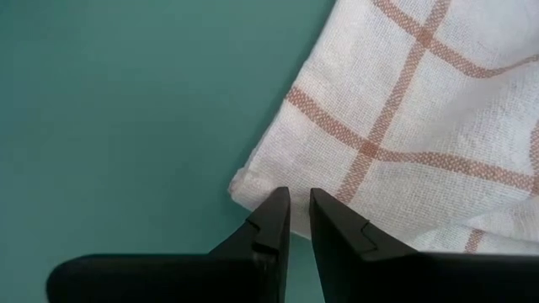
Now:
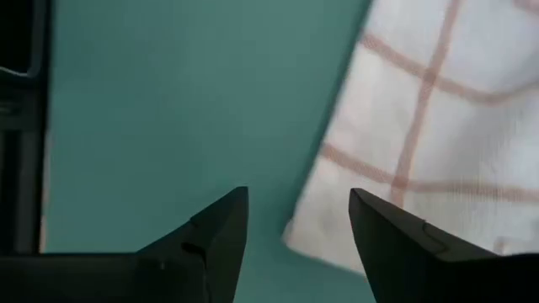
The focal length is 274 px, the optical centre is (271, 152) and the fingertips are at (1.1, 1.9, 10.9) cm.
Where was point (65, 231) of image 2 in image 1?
out of view
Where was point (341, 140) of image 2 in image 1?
[312, 87]
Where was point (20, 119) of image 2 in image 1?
out of view
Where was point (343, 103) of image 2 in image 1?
[322, 44]
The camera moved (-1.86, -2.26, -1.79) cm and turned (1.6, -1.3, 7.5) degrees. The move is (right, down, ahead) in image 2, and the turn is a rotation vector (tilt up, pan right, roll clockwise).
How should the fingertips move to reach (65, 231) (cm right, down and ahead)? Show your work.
Match in image 1: out of view, so can't triangulate
Estimated depth ≈ 12.9 cm
Right of the camera ≈ -9.9 cm
Down from the camera ≈ 3.8 cm
Offset = (right, down, depth) − fingertips = (-9.9, 3.8, 12.9) − (1.1, 1.9, 10.9) = (-11.0, 1.9, 2.0) cm
Would closing now pinch that exact spot? no
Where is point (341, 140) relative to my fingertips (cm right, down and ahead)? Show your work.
Match in image 1: (312, 87)
Lens distortion: small
Without the rotation = (312, 87) rotated by (-1.6, 1.3, -7.5) degrees = (310, 90)
Parallax in y = 90 − 140 = -50 px
Pixels from centre = 90 − 152 = -62 px
Depth = (focal length × move down − pixels from centre × move ahead) ÷ parallax = (274 × (-2.26) − (-62) × (-1.79)) ÷ (-50) = (-619.24 − 110.98) ÷ (-50) = -730.22 ÷ (-50) = 14.6 cm
Right of the camera = (x − centre x) × depth ÷ focal length = (341 − 271) × 14.6 ÷ 274 = 3.7 cm
Down from the camera = (y − centre y) × depth ÷ focal length = (140 − 152) × 14.6 ÷ 274 = -0.6 cm
Offset = (right, down, depth) − fingertips = (3.7, -0.6, 14.6) − (1.1, 1.9, 10.9) = (2.6, -2.5, 3.7) cm
Would closing now pinch that exact spot? no
